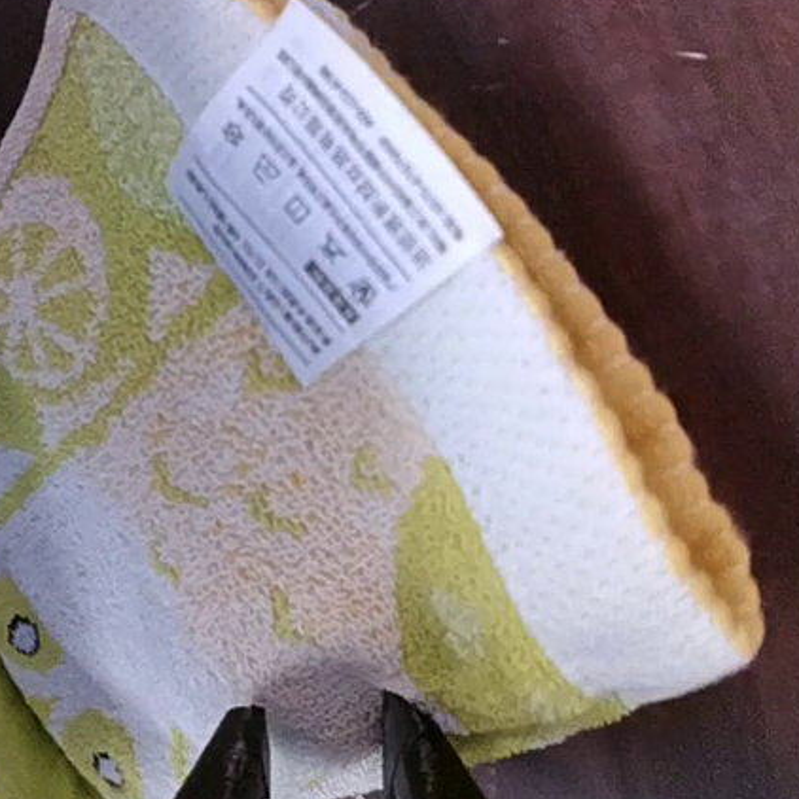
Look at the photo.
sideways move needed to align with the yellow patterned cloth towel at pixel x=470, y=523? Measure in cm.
1.6 centimetres right.
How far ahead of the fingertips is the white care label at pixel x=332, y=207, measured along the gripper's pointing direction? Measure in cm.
About 0.8 centimetres.
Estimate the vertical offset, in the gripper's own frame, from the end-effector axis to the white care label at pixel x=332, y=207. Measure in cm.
7.8 centimetres up.
